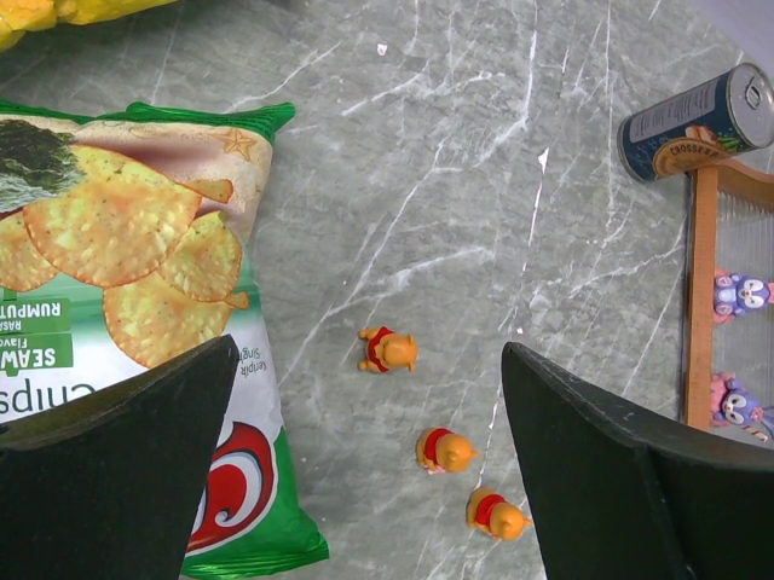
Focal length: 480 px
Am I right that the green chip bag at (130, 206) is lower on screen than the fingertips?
no
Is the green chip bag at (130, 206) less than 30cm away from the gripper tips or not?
yes
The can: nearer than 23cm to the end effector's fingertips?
no
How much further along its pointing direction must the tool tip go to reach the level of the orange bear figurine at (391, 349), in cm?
8.7cm
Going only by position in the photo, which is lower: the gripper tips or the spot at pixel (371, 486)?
the spot at pixel (371, 486)
